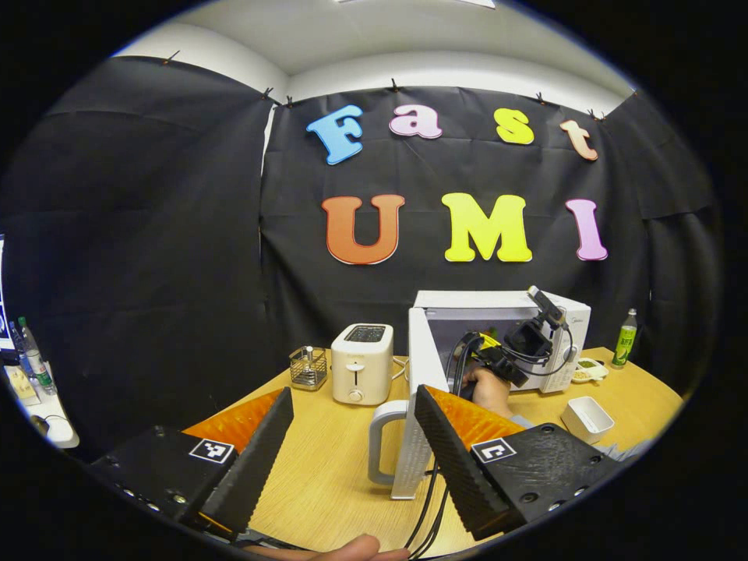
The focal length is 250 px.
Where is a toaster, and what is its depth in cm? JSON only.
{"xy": [362, 374], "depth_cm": 46.5}
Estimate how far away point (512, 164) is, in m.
0.746
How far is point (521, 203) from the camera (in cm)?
75.4
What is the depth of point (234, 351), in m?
0.789
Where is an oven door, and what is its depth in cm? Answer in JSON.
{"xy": [414, 436], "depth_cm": 15.9}
